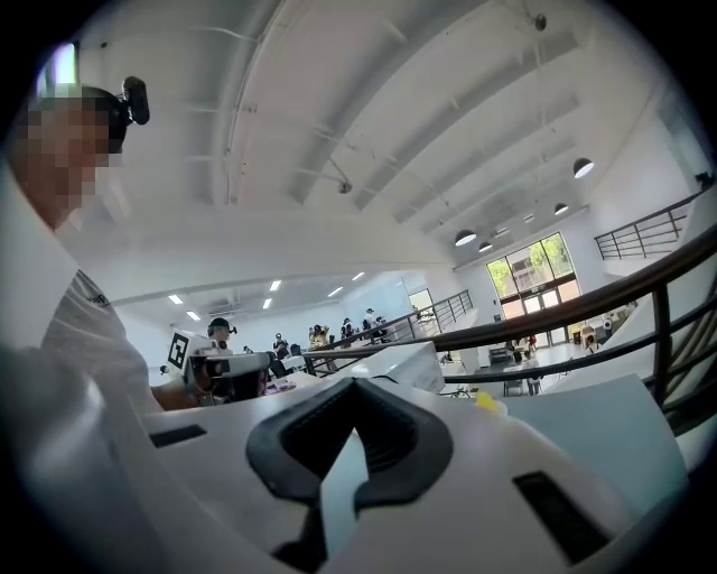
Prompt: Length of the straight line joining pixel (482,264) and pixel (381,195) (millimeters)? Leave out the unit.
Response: 5586

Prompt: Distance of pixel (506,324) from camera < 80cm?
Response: yes

